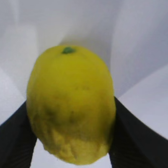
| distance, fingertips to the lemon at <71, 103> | 1.6 inches |
